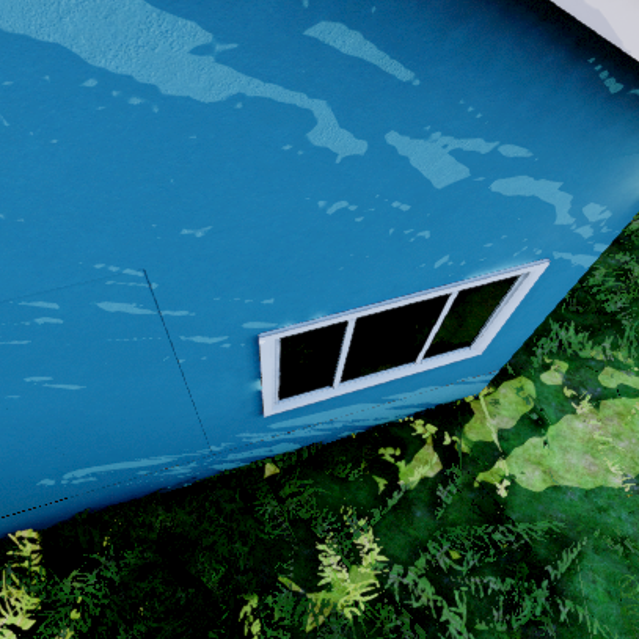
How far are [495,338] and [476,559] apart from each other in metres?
2.25

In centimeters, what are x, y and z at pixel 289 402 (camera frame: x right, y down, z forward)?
(-26, 66, 423)

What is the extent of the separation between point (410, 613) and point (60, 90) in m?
5.27

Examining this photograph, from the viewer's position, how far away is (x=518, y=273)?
3477 mm

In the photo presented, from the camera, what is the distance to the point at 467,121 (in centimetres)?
206

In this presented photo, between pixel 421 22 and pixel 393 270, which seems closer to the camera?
pixel 421 22

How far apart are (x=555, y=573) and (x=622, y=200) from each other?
383cm

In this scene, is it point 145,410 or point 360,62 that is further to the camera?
point 145,410

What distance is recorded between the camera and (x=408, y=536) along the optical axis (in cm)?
540

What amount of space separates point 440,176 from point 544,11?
76 cm

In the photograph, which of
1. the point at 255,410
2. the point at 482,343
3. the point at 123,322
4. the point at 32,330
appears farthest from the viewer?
the point at 482,343

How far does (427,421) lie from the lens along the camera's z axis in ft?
19.5

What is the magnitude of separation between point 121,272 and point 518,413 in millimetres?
5153

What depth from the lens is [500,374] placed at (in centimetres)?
629

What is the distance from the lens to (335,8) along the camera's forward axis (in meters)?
1.43

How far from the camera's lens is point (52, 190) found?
1.63m

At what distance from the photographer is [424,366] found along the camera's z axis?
14.8 ft

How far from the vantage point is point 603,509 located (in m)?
5.64

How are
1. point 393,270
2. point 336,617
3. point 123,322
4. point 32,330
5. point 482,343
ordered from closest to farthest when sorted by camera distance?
point 32,330 < point 123,322 < point 393,270 < point 482,343 < point 336,617

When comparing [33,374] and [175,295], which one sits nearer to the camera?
[175,295]

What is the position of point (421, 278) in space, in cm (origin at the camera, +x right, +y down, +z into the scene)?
(61, -27, 313)

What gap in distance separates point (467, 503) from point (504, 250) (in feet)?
10.9

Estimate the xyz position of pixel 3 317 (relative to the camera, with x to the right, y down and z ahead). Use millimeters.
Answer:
(-1403, -11, 2115)
